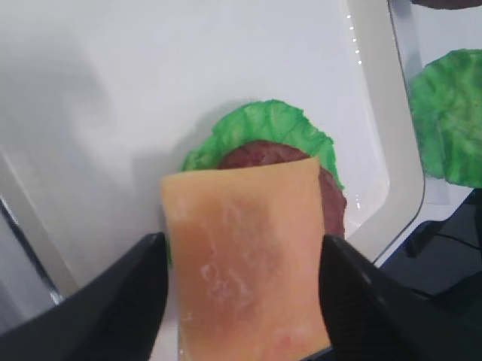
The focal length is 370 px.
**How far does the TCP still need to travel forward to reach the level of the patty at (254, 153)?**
5.1 cm

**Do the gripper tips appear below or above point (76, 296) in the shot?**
above

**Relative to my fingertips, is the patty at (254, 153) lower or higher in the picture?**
higher

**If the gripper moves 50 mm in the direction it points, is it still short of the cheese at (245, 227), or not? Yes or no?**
no

